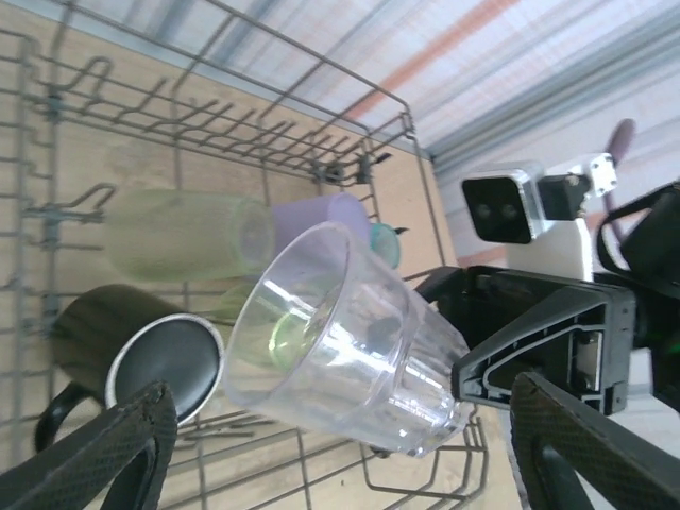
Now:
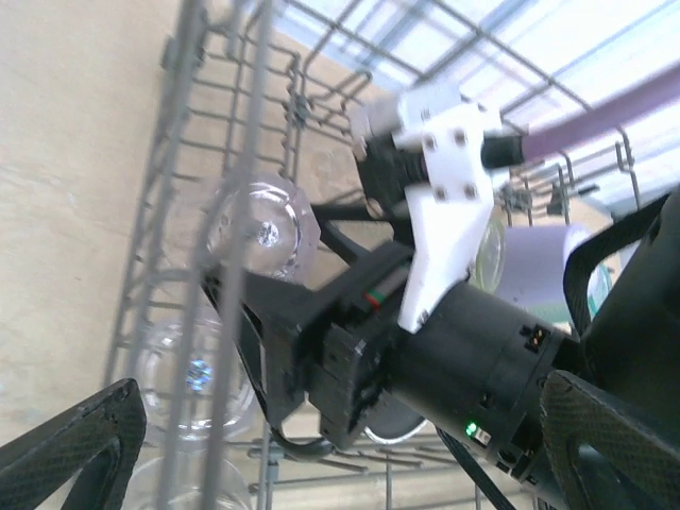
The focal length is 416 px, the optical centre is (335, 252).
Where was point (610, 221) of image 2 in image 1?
[429, 164]
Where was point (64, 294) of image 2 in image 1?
out of view
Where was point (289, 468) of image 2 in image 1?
hidden
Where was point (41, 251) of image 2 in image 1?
out of view
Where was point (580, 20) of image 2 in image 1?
out of view
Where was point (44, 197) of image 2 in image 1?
out of view
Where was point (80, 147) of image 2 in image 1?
out of view
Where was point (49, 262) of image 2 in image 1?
out of view
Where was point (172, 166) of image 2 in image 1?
out of view
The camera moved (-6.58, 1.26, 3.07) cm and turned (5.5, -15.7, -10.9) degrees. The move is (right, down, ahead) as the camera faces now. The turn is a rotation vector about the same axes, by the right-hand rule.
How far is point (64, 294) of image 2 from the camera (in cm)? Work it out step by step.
Same point in image 1: out of view, so can't triangulate
Depth ≈ 28.2 cm
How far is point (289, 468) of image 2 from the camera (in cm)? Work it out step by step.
Same point in image 1: hidden, so can't triangulate
Depth ≈ 33.4 cm
